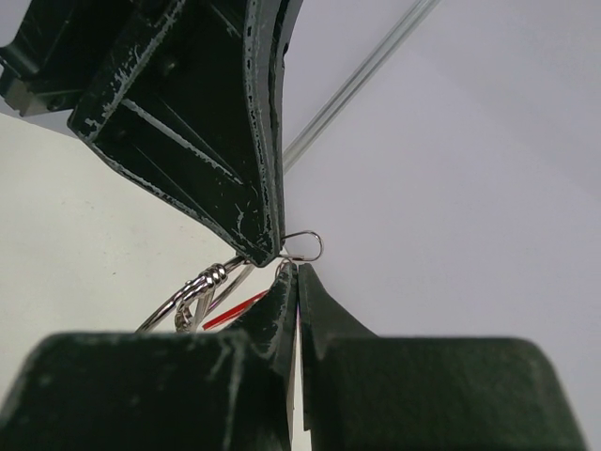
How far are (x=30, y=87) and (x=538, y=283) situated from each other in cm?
66.8

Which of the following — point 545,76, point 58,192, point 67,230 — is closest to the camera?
point 67,230

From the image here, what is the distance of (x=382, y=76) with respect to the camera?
84.2cm

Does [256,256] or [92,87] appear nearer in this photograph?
[92,87]

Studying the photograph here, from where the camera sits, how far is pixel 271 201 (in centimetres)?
13.9

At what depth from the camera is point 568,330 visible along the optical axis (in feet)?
1.775

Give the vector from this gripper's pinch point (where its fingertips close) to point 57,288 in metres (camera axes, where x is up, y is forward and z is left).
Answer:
(-0.053, 0.270, 0.282)

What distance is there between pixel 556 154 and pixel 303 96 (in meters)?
0.525

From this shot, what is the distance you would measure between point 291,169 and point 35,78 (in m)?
0.868

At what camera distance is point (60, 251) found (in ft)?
1.496

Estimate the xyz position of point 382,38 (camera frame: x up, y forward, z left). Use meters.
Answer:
(0.438, 0.836, -0.186)

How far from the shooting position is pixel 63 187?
0.531m

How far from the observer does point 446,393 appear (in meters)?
0.031

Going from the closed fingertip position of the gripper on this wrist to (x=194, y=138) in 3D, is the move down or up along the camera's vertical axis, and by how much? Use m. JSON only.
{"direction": "up", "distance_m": 0.049}

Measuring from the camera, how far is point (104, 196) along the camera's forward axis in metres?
0.578

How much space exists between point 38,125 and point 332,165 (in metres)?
0.581

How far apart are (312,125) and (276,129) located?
2.687 ft

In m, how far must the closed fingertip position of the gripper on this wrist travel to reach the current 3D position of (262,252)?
0.017

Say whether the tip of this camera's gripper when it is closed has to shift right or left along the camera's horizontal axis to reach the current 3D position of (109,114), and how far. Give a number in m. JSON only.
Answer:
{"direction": "left", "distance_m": 0.061}

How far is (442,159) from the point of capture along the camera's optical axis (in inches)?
28.14

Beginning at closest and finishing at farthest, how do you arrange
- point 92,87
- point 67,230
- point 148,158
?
point 92,87, point 148,158, point 67,230

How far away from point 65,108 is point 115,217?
0.493 metres

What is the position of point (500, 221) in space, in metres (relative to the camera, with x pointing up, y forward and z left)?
(0.012, 0.627, -0.344)

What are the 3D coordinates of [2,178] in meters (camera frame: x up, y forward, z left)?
(0.064, 0.470, 0.389)

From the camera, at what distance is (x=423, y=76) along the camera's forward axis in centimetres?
77.8

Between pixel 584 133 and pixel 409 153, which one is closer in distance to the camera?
pixel 584 133

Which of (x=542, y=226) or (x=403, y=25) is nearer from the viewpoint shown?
(x=542, y=226)
